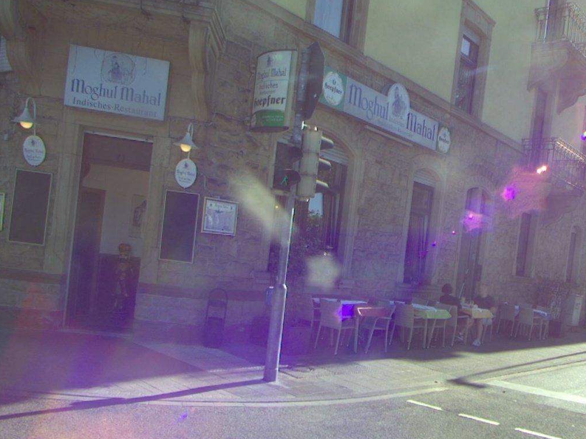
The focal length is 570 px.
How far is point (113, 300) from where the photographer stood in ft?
34.2

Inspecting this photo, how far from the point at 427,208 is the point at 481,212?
2380 millimetres

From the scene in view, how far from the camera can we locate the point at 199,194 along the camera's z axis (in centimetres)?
861

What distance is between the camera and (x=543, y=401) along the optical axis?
7.33 metres

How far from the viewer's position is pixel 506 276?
1537 cm

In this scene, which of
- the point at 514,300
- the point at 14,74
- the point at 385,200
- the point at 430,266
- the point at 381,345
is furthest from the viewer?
the point at 514,300

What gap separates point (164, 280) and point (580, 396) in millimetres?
6383

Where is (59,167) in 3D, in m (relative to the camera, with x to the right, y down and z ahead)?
(-3.16, -0.66, 8.69)

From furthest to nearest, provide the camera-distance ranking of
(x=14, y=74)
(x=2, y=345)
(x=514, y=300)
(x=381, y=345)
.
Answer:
(x=514, y=300) → (x=381, y=345) → (x=14, y=74) → (x=2, y=345)

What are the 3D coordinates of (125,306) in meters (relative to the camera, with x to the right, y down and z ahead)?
(-2.81, 1.46, 10.37)

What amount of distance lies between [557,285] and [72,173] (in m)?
13.2

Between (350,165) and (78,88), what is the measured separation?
465 cm

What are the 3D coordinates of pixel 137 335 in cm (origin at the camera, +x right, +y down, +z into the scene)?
(-216, 161, 847)

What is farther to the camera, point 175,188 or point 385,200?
point 385,200

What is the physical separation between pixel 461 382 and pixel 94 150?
20.8 ft

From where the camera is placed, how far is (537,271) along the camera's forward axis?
16.8 m

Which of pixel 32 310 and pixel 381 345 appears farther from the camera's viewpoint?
pixel 381 345

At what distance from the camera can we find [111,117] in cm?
870

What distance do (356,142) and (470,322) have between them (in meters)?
4.46

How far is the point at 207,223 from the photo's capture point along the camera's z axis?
28.5 feet

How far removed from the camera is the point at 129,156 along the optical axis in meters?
8.94

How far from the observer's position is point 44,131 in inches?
343

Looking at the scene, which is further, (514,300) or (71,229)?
(514,300)
